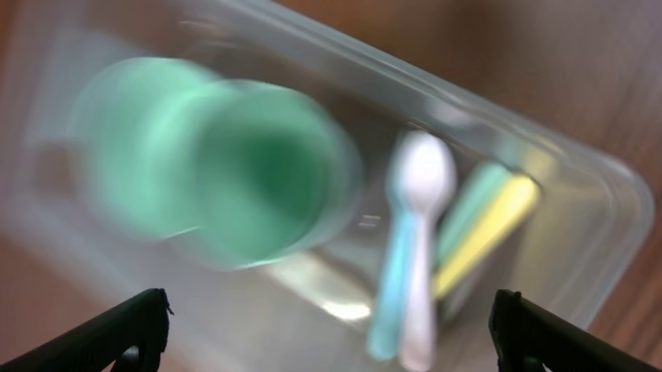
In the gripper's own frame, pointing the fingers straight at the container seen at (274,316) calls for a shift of 5cm left and 15cm down.
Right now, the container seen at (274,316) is 20cm from the gripper tips.
